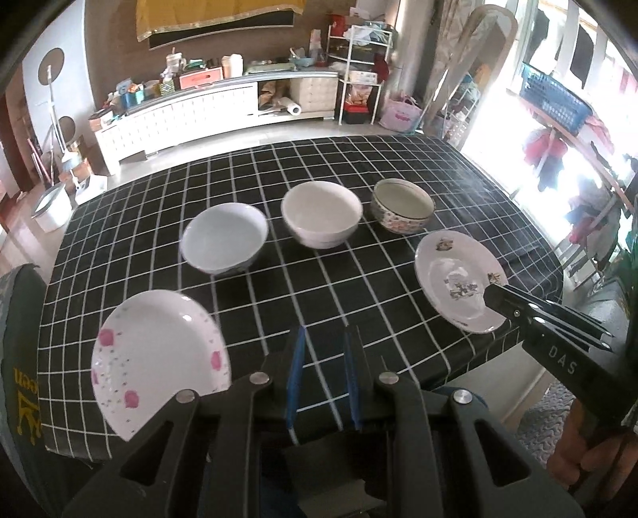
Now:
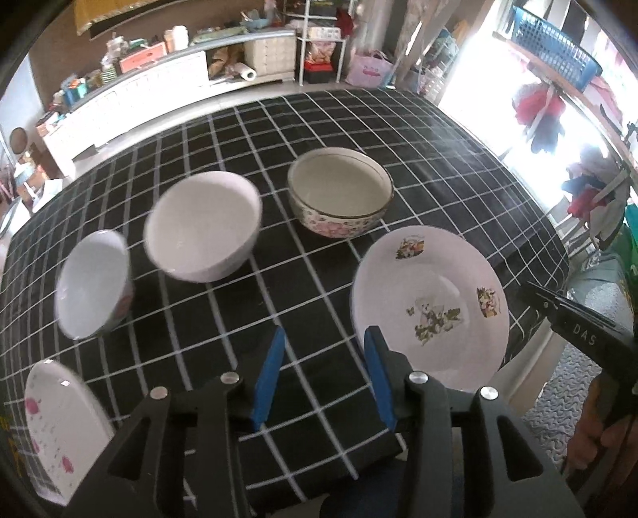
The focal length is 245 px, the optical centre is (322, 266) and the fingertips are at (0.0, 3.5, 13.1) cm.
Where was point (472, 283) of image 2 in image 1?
[485, 270]
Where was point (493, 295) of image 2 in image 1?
[498, 277]
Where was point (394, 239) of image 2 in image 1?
[434, 238]
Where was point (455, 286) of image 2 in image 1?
[474, 271]
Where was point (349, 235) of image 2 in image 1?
[409, 232]
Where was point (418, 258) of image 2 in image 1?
[449, 251]
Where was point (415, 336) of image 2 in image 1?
[449, 295]
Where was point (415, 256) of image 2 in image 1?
[447, 250]
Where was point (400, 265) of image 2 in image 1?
[438, 254]
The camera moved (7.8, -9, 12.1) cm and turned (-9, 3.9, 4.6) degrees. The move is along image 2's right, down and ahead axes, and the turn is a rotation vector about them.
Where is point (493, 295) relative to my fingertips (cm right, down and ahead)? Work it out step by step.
In image 1: (498, 277)
Lens distortion: too large to triangulate
Depth ≈ 22.5 cm
Right of the camera ≈ 19.2 cm
Down from the camera ≈ 3.3 cm
Offset = (right, down, depth) − fingertips = (19.2, 3.3, 22.5) − (0.0, 3.5, 13.1) = (19.2, -0.2, 9.4) cm
Between the fingers? no
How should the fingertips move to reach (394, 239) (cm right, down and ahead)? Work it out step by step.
In image 1: (434, 238)
Lens distortion: too large to triangulate
Depth ≈ 23.8 cm
Right of the camera ≈ 7.3 cm
Down from the camera ≈ -2.7 cm
Offset = (right, down, depth) − fingertips = (7.3, -2.7, 23.8) − (0.0, 3.5, 13.1) = (7.3, -6.2, 10.7) cm
Between the fingers? no
